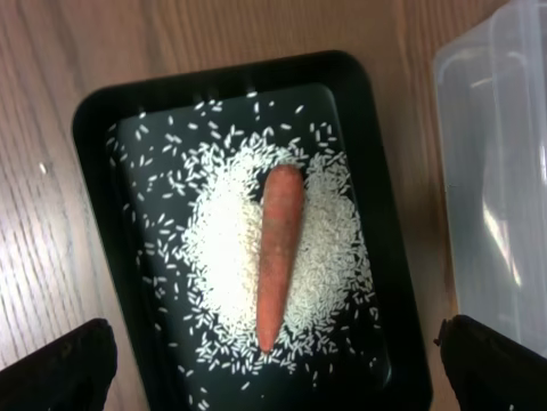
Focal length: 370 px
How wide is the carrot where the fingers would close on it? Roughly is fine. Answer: 24 millimetres
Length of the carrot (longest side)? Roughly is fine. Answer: 123 millimetres
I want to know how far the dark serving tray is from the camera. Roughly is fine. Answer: 274 millimetres
